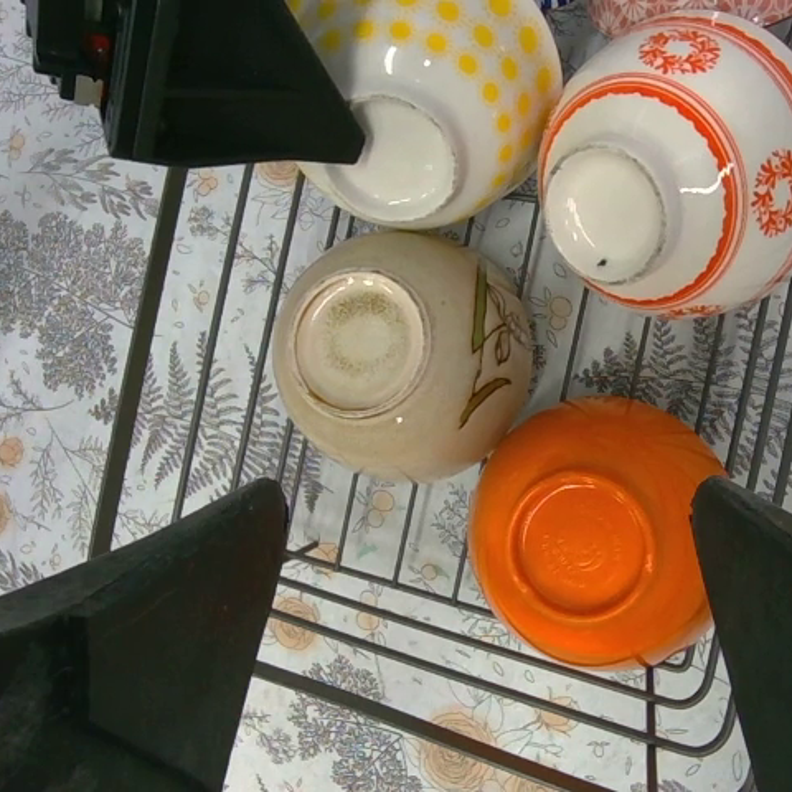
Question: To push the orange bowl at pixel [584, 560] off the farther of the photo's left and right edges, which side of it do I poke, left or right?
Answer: Right

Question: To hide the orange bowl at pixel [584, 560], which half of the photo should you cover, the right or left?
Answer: Right

